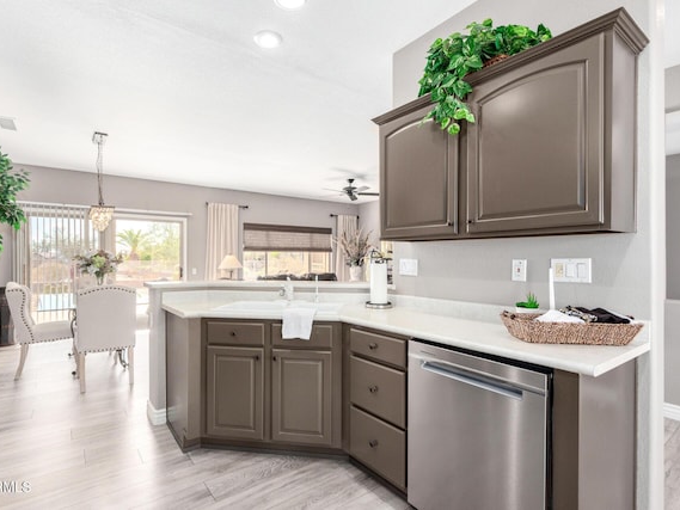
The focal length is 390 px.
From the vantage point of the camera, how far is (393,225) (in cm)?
239

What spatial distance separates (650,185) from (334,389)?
6.04ft

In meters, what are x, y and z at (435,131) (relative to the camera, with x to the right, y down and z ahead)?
(0.51, -0.66, 2.10)

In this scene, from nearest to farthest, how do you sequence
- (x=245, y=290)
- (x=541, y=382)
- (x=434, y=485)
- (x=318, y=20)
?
(x=541, y=382), (x=434, y=485), (x=318, y=20), (x=245, y=290)

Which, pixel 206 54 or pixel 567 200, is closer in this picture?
pixel 567 200

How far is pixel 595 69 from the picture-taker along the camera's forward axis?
1.52 m

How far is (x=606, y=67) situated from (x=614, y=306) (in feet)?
3.24

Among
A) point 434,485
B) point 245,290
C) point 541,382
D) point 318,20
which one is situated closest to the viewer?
point 541,382

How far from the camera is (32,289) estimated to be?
18.4 feet

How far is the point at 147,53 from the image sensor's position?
103 inches

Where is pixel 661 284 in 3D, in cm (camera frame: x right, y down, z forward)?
(139, 13, 172)

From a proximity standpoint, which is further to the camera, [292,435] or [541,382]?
[292,435]

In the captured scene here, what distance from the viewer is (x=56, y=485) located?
2.08 meters

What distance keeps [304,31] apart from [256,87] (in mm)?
883

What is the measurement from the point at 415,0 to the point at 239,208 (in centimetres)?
610

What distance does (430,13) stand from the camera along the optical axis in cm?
231

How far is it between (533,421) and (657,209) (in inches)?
41.2

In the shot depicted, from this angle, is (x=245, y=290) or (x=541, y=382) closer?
(x=541, y=382)

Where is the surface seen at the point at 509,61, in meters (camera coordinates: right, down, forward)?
(0.76, -0.87, 1.76)

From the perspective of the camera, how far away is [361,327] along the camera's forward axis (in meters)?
2.19

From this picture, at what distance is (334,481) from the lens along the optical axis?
7.09ft

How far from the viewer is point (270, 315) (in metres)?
2.34

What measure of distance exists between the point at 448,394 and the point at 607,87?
1370 millimetres
